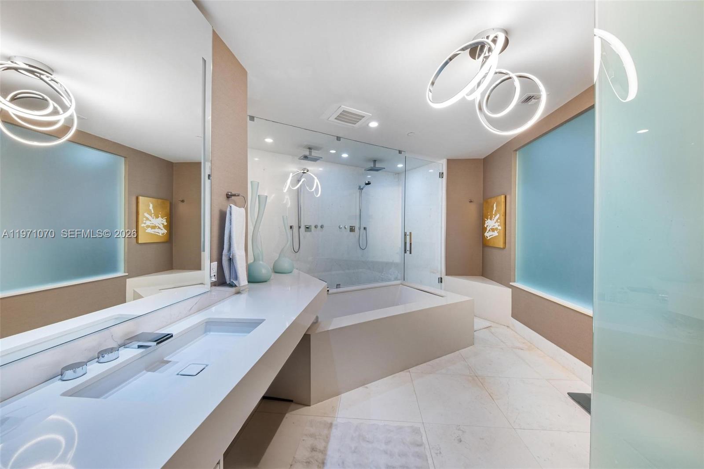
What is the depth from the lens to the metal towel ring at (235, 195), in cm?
159.3
